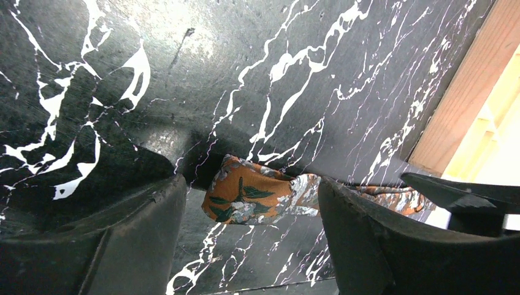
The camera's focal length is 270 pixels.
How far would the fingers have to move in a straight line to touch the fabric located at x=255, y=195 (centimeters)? I'd put it at 0.9 cm.
